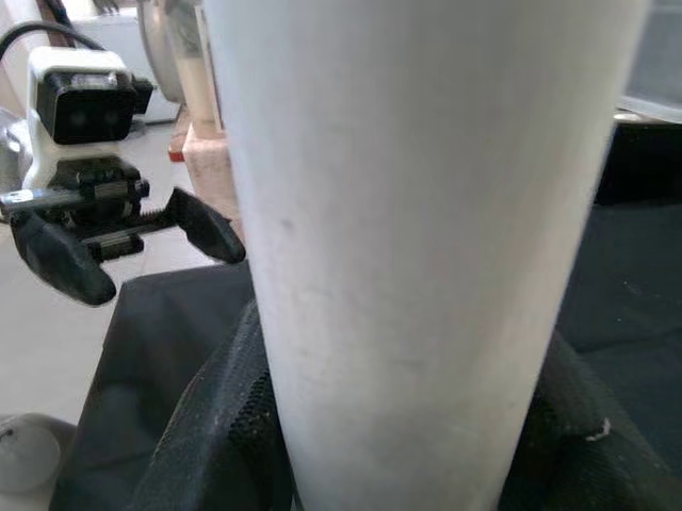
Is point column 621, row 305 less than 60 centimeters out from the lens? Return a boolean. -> true
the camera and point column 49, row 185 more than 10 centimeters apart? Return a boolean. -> true
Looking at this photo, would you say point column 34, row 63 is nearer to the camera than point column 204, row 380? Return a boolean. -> false
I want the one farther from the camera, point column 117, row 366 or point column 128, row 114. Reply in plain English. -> Point column 117, row 366, I'd say.
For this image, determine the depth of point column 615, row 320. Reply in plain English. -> The camera is 35.6 centimeters from point column 615, row 320.
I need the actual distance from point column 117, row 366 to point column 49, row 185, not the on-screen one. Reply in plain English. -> The distance is about 15.0 centimeters.
